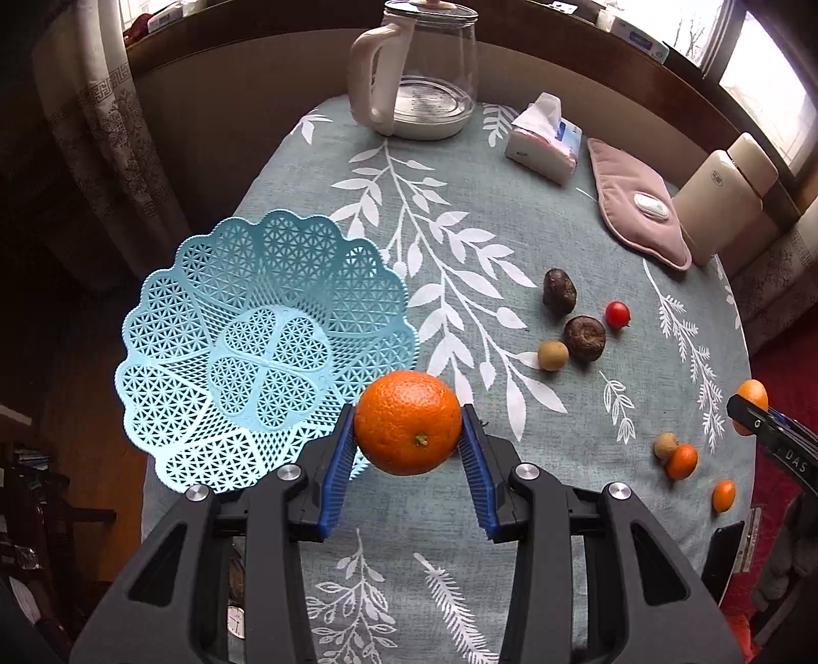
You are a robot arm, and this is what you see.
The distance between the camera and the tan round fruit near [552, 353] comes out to 23.8 centimetres.
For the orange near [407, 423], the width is 3.6 centimetres.
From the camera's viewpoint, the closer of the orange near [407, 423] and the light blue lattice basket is the orange.
